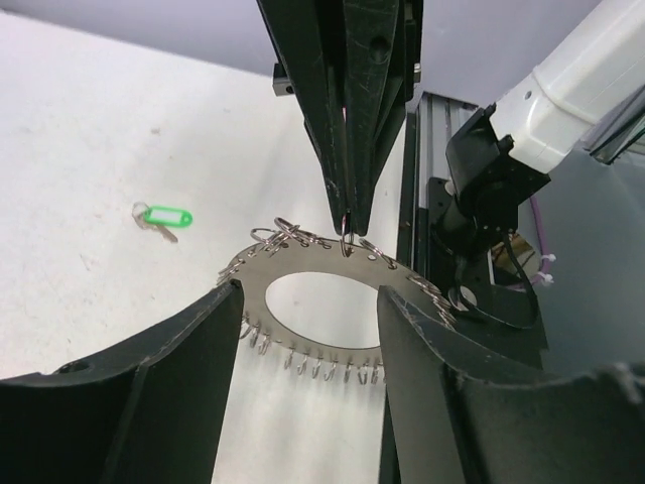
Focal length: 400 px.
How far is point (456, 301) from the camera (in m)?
0.396
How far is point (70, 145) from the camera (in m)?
0.454
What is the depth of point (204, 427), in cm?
10.6
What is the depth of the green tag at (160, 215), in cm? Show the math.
Real size: about 4.8 cm
Edge pixels: (144, 213), (191, 220)
Apparent size = sqrt((191 - 144)^2 + (220 - 213)^2) = 48 px
Distance = focal length * real size / apparent size = 400 * 4.8 / 48 = 40.0 cm
